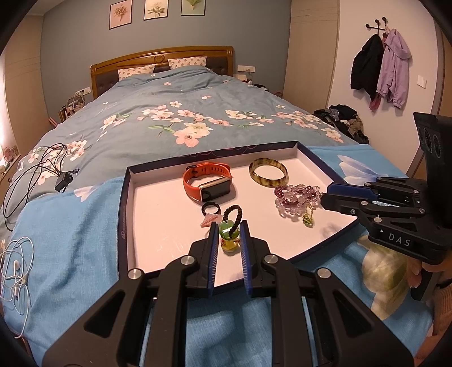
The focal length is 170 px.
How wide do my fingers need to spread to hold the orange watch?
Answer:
6.1 cm
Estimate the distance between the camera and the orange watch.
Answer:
21.2 cm
